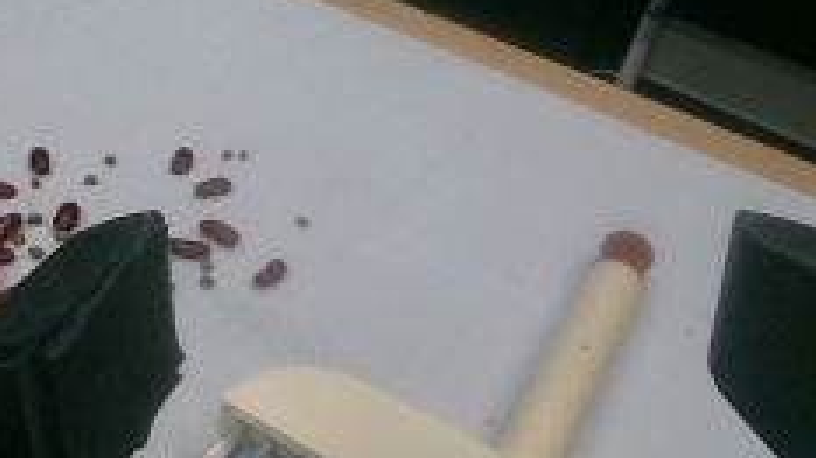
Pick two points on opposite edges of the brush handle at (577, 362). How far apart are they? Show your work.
Actual span ≈ 2.1 cm
Endpoints: (552, 350), (605, 377)
Apparent span = √((605 - 552)² + (377 - 350)²) = 59 px
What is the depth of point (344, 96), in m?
0.412
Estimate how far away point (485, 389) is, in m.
0.262
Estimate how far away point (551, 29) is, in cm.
181.0
